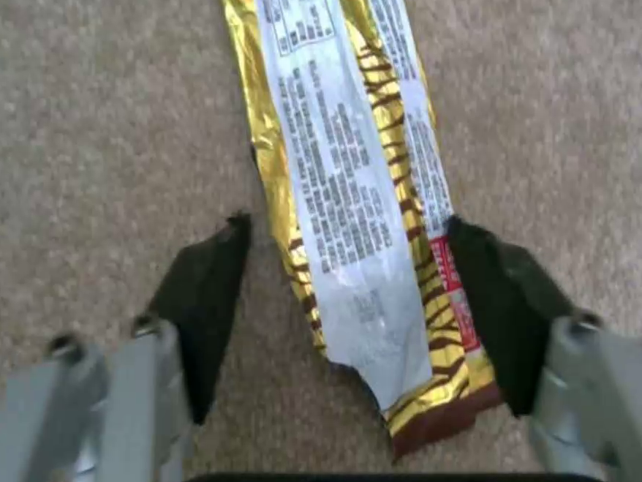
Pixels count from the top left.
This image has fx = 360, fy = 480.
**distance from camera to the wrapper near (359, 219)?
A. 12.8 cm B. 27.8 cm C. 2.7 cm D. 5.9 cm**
A.

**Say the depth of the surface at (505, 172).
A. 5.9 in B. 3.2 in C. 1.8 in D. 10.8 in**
A.

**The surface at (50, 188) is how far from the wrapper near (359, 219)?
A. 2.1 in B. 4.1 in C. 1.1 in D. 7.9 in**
B.

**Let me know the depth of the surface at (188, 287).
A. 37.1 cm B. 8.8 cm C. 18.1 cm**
B.

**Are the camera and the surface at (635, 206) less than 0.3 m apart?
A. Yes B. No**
A.

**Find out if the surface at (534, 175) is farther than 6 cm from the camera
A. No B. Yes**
B.

